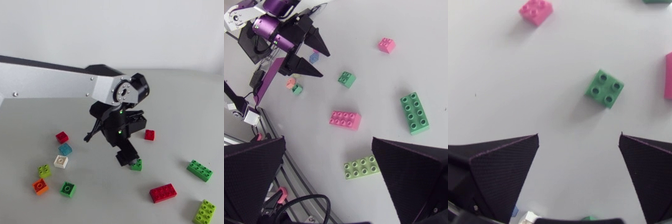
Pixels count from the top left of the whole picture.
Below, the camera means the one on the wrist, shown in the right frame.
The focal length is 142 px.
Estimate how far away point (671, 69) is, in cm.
15.0
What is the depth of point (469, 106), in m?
0.161
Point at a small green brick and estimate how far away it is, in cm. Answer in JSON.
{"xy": [605, 88], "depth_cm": 14.3}
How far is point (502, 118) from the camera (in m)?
0.162
